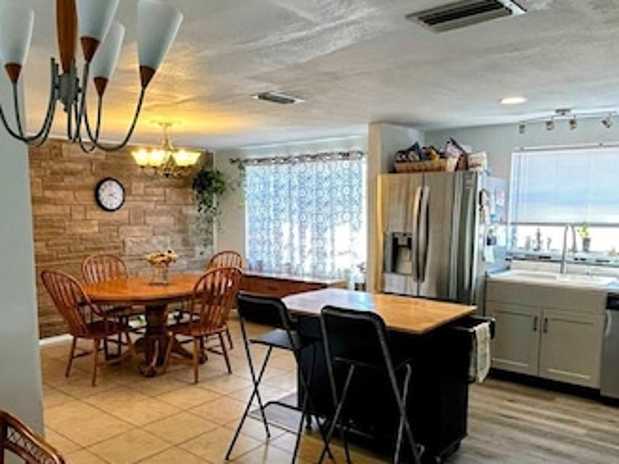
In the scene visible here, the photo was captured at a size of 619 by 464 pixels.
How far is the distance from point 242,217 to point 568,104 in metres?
3.97

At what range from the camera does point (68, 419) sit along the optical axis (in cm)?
349

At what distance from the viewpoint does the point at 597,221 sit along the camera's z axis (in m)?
4.50

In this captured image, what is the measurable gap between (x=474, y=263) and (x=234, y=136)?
2763mm

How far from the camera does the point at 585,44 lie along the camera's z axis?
2.50 metres

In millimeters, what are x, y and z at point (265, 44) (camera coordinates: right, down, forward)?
(-203, -810, 2391)

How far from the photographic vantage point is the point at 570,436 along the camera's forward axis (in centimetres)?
336

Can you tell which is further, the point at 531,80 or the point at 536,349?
the point at 536,349

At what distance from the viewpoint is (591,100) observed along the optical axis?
3.82m

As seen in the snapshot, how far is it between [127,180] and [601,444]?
510 centimetres

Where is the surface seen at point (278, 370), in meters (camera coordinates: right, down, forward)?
(-0.29, 1.24, 4.69)

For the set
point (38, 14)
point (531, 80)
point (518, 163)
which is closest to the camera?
point (38, 14)

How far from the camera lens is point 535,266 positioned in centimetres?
477

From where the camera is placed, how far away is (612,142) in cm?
442

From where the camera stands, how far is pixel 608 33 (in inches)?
92.4

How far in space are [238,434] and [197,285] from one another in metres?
1.55

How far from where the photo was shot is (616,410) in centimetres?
383

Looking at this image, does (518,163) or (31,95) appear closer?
(31,95)

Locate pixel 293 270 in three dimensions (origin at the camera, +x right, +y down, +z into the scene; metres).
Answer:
(-0.21, 0.47, 6.30)

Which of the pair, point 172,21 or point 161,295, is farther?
point 161,295

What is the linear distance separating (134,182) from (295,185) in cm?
186

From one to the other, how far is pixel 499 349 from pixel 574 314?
2.08 ft

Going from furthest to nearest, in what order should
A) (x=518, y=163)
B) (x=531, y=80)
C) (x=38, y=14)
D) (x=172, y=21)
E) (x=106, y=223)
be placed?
1. (x=106, y=223)
2. (x=518, y=163)
3. (x=531, y=80)
4. (x=38, y=14)
5. (x=172, y=21)
